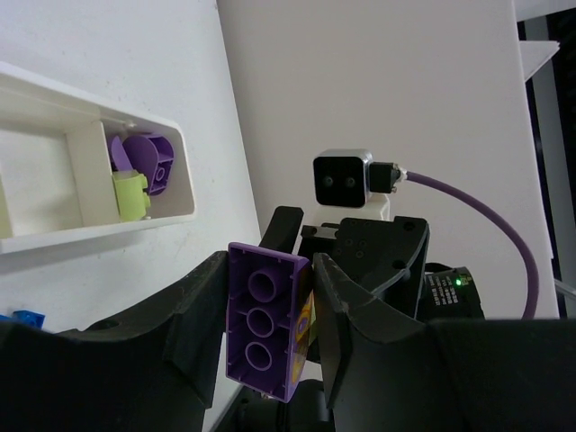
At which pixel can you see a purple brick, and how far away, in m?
[265,321], 0.149 m

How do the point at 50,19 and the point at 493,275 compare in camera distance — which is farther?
the point at 493,275

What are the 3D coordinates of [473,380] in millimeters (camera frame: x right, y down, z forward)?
(16, 14, 31)

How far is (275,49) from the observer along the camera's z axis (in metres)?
0.74

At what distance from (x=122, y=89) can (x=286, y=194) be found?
43.5 centimetres

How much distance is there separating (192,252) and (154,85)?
0.21 m

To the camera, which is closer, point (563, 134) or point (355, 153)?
point (355, 153)

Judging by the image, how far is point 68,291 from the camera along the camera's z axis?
0.27 meters

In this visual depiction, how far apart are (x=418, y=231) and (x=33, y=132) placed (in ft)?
0.92

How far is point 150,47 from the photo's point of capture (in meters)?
0.44

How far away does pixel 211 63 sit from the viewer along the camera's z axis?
2.066 feet

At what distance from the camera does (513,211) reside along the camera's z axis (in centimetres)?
66.2

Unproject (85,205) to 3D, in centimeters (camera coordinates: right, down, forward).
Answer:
(-16.5, -1.2, 28.3)

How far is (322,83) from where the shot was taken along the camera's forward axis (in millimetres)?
720

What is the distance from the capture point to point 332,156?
27.5 centimetres

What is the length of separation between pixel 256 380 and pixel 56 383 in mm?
135

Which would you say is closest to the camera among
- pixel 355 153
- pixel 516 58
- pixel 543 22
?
pixel 355 153

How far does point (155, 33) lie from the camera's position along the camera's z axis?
0.45 metres
